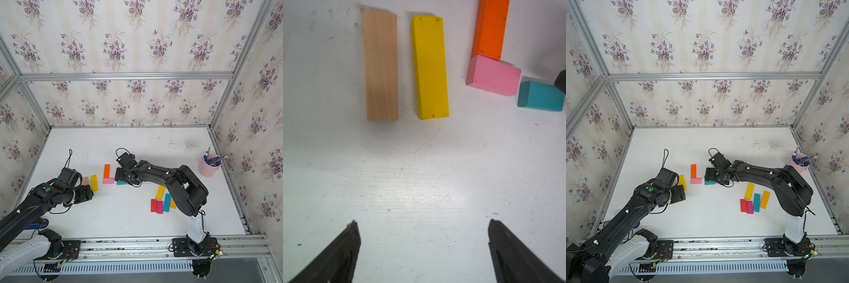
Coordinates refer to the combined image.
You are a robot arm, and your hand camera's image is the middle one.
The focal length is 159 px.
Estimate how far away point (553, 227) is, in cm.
24.7
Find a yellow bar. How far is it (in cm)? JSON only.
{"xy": [429, 67], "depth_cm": 15.5}
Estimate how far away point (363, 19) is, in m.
0.14
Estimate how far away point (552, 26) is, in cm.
19.8
